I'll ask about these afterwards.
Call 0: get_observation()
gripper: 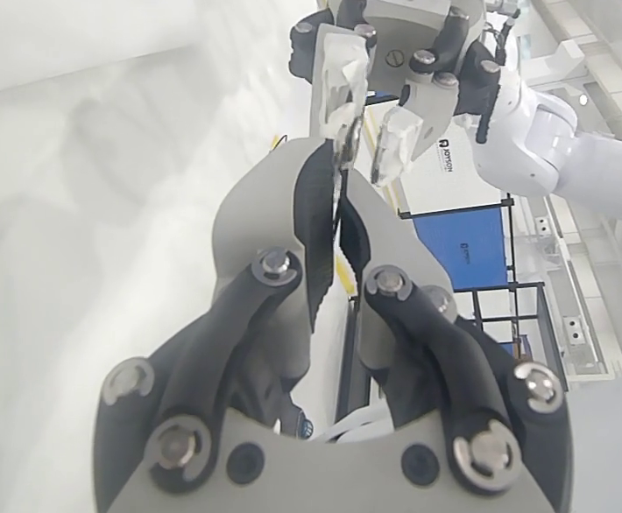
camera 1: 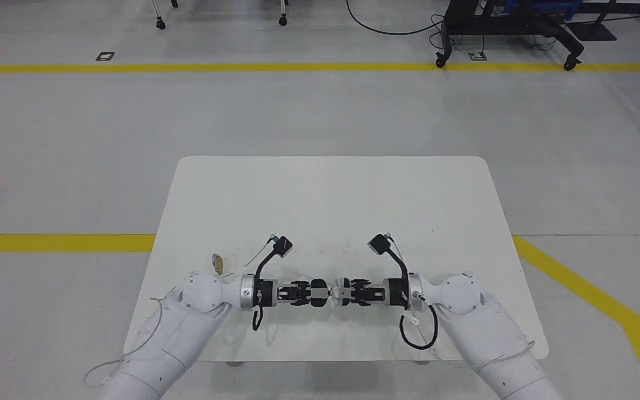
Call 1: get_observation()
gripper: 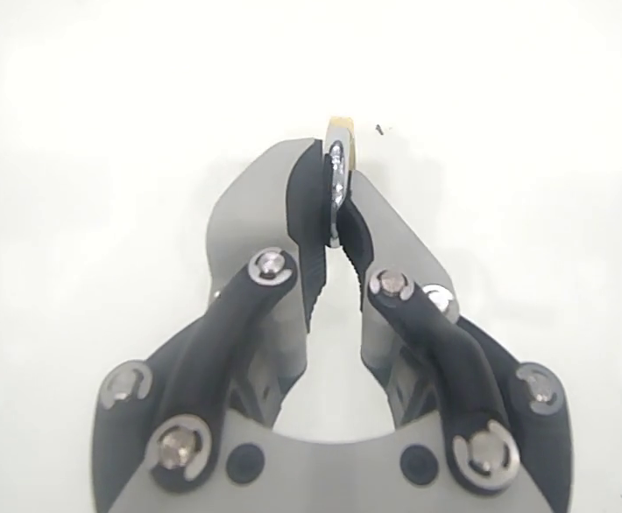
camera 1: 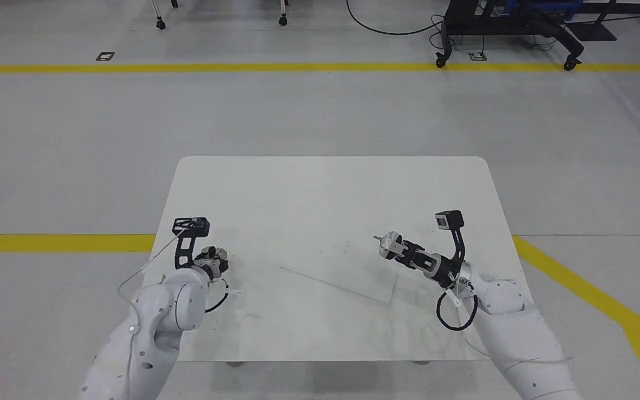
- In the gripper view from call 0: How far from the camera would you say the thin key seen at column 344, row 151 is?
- around 0.125 meters
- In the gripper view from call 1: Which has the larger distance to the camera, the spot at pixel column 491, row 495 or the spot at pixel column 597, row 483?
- the spot at pixel column 597, row 483
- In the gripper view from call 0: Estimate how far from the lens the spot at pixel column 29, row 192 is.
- around 0.152 meters
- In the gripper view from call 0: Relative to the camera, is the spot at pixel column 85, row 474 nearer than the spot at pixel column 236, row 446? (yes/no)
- no
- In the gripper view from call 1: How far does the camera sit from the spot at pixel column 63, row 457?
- around 0.218 meters
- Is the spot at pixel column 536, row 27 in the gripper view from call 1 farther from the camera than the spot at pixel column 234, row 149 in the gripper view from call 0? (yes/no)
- no
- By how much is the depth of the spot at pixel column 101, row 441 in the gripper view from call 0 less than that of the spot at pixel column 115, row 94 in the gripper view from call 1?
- 0.106 meters
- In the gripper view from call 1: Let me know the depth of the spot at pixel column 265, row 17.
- around 0.171 meters
